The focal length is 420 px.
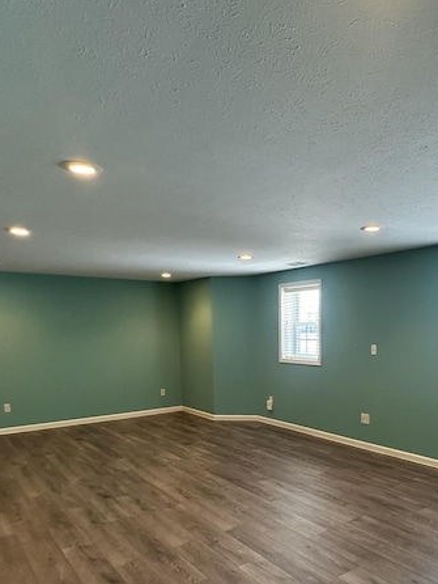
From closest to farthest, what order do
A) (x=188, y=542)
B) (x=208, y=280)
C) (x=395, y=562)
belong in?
(x=395, y=562)
(x=188, y=542)
(x=208, y=280)

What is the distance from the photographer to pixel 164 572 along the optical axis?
2386 mm

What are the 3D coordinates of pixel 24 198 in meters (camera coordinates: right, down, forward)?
(-1.20, -0.52, 3.13)

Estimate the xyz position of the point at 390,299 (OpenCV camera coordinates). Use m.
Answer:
(2.03, 0.11, 4.79)

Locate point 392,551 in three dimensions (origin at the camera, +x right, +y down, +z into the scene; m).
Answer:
(1.16, 1.74, 2.37)

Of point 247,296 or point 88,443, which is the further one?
point 247,296

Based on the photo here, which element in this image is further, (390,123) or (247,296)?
(247,296)

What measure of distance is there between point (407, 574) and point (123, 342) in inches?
233

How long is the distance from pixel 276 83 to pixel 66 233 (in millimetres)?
2884

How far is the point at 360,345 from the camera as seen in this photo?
508cm

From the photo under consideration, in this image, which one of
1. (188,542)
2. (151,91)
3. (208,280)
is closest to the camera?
(151,91)

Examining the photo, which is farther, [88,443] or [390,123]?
[88,443]

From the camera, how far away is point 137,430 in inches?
249

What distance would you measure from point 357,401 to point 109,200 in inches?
144

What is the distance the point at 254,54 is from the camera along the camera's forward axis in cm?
151

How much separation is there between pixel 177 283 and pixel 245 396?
240 cm

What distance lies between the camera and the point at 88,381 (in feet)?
22.9

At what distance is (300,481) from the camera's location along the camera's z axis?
3852 mm

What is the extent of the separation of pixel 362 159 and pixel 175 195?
1217mm

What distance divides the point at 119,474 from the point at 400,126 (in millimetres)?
4066

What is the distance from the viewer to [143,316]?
7529 millimetres

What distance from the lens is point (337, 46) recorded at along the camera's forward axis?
143cm

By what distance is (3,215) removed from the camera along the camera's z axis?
3.56 m
